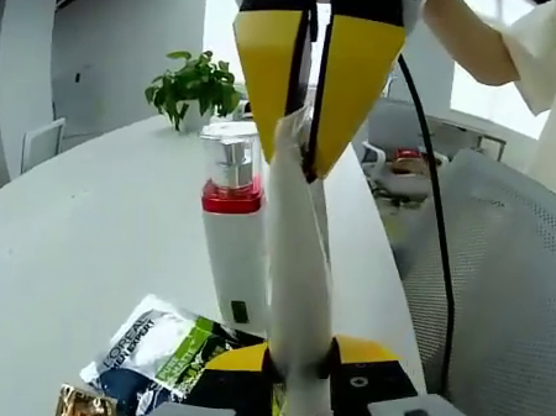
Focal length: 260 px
I'd like the distance from the camera to the slim white tube @ (298, 269). Answer: 6.9 centimeters, roughly.
I want to know how far the slim white tube @ (298, 269) is from point (395, 138). Answer: That's roughly 190.0 centimeters.
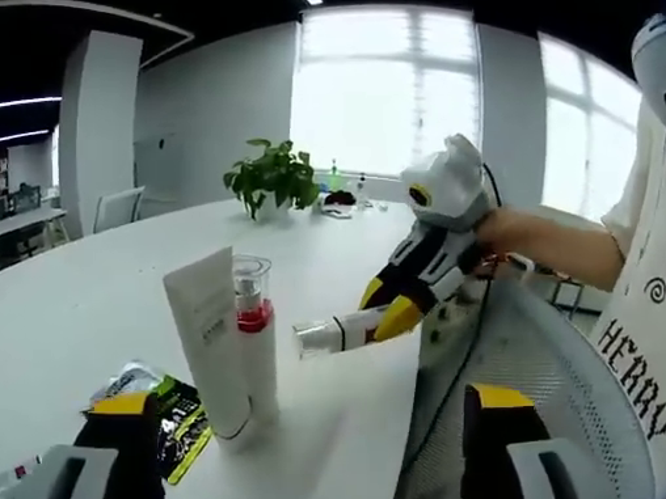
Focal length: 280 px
I'd like the distance from the camera to point (209, 288). Answer: 15.4 centimeters, roughly.
I want to know how far the flat green-and-black sachet @ (180, 415) is from the pump bottle @ (254, 345). Answer: That's roughly 13.5 centimeters.
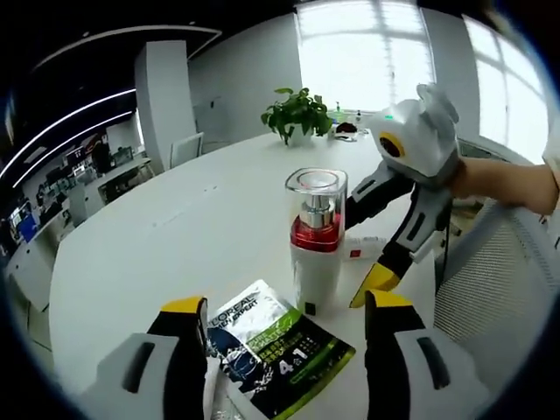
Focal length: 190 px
I'd like the distance from the camera to the potted plant @ (297, 115). Answer: 82.2 centimeters, roughly.
I want to know how far the white pump bottle @ (316, 245) is from the potted plant @ (297, 115). Answer: That's roughly 85.0 centimeters.
